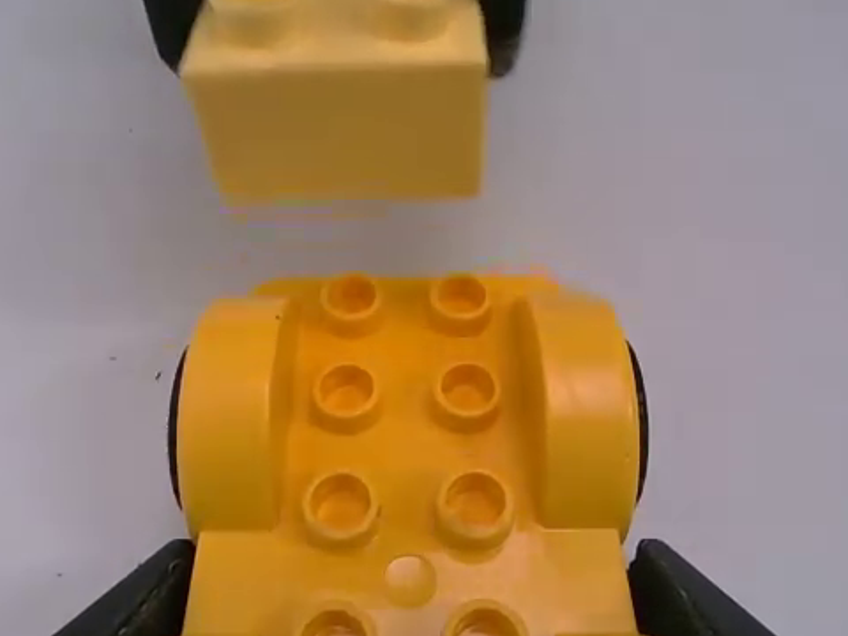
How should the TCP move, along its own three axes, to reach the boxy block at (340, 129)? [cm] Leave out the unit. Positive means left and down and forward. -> [0.7, -6.0, 0.7]
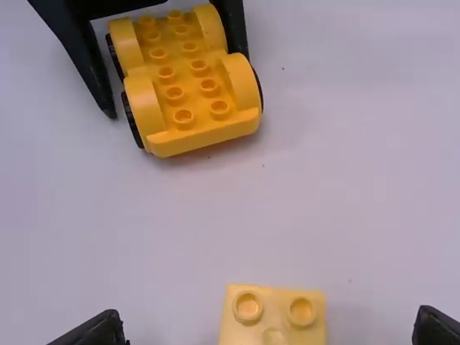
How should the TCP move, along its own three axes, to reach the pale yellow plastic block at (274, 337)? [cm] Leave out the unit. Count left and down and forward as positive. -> [-0.2, 0.5, 0.0]
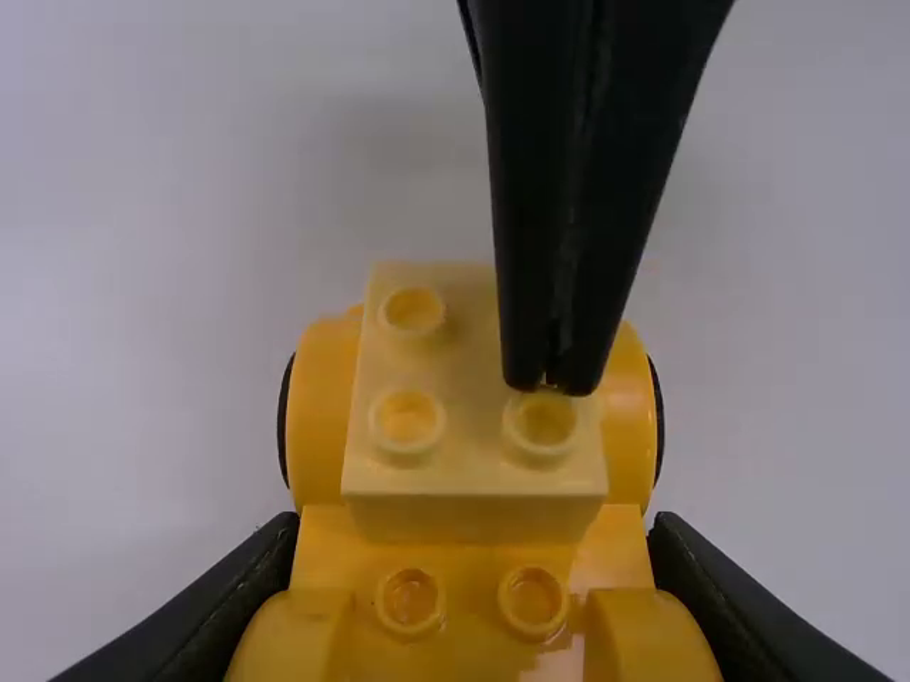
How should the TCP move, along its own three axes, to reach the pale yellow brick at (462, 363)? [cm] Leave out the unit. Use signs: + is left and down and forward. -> [0.1, -3.9, -0.6]
